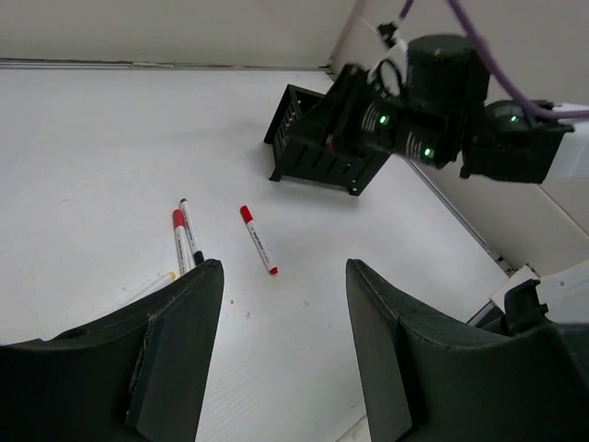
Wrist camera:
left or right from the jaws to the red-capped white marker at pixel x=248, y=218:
left
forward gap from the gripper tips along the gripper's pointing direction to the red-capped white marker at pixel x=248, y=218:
11.1 in
